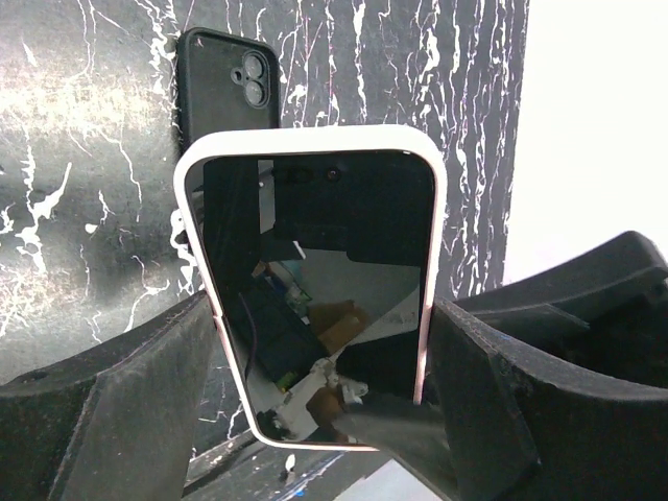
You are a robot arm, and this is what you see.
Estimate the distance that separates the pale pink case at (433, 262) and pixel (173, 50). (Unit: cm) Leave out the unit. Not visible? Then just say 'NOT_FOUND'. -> 23.2
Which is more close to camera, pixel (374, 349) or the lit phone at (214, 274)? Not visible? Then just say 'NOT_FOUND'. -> NOT_FOUND
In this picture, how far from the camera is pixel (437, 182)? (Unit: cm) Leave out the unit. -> 10.8
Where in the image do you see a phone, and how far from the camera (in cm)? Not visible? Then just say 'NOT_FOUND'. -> (314, 283), 13.9 cm
